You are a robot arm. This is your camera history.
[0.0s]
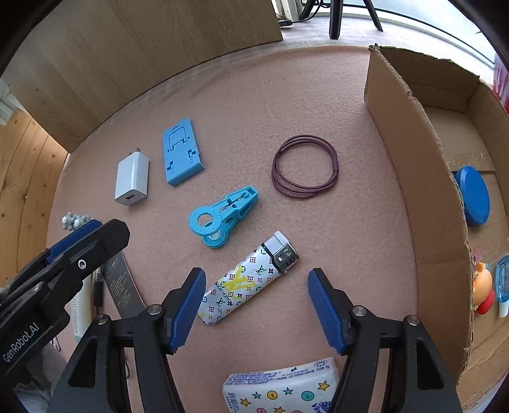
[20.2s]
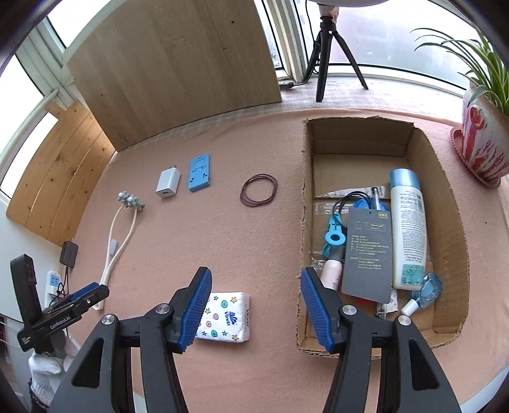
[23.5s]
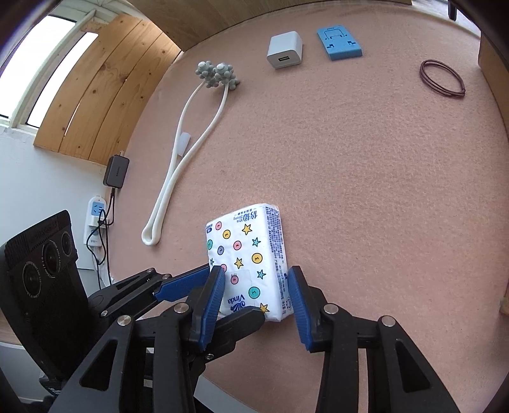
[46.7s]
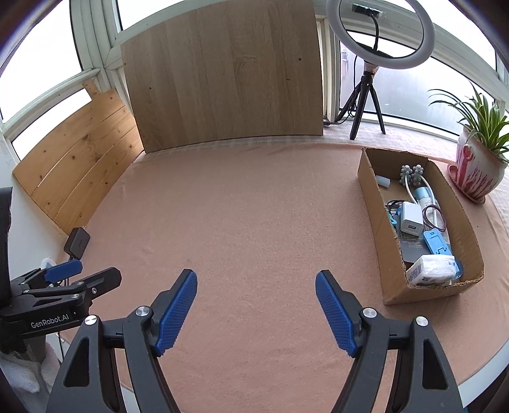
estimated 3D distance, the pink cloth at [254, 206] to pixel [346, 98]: 47.8 cm
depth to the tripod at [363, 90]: 35.4 cm
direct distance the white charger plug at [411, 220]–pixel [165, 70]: 62.5 cm
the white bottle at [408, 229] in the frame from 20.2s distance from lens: 15.3 cm
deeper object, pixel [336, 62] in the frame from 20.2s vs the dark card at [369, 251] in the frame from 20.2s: Pixel [336, 62] in the frame from 20.2s
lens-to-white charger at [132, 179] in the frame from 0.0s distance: 15.9 cm
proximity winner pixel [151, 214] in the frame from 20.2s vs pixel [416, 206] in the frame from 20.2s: Pixel [416, 206] in the frame from 20.2s
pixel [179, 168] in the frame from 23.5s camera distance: 20.9 cm
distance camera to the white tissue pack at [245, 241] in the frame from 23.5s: 11.1 cm
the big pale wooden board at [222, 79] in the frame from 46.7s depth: 38.7 cm
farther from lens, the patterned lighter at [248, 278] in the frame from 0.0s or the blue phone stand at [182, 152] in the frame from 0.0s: The blue phone stand
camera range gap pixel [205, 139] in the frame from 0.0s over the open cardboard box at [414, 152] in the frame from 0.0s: 8.8 cm
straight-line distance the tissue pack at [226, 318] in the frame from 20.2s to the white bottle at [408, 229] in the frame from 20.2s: 20.5 cm
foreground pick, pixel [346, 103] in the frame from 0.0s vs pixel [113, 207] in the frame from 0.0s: Pixel [346, 103] in the frame from 0.0s
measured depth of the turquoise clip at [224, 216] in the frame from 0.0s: 12.2 cm
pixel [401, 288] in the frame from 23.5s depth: 9.1 cm
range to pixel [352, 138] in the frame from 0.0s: 13.4 cm
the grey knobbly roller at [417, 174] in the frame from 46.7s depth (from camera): 26.3 cm
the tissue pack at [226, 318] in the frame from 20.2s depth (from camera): 17.8 cm
